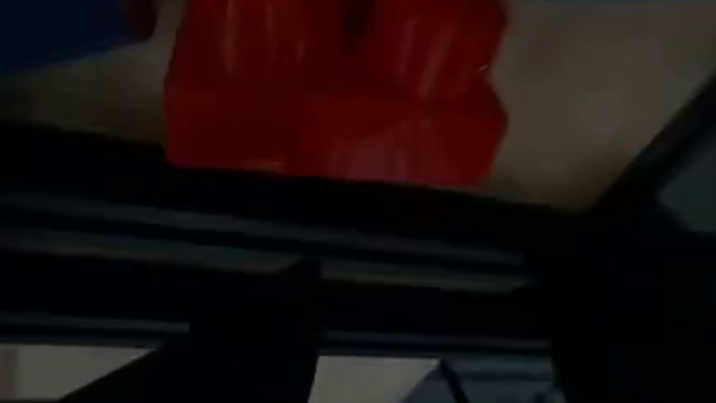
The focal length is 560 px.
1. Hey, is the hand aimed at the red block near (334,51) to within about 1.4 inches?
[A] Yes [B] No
[B] No
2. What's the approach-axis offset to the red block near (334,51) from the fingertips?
10 millimetres.
